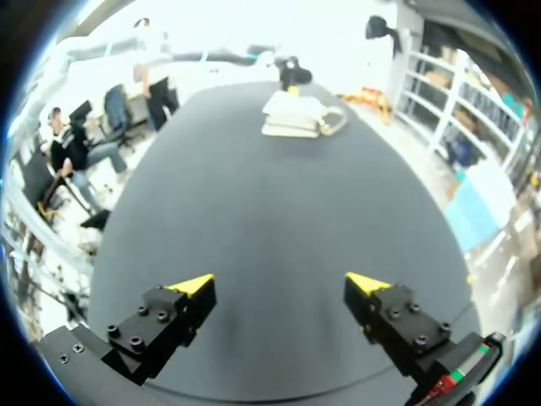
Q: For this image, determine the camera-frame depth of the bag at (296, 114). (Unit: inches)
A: 14.1 in
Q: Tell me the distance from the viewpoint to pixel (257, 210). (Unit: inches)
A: 10.4 in
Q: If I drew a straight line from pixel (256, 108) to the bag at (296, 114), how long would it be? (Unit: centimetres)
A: 23.2 cm
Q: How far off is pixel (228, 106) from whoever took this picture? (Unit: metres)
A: 0.545 m
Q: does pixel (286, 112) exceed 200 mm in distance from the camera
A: Yep
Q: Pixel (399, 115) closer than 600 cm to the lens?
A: Yep
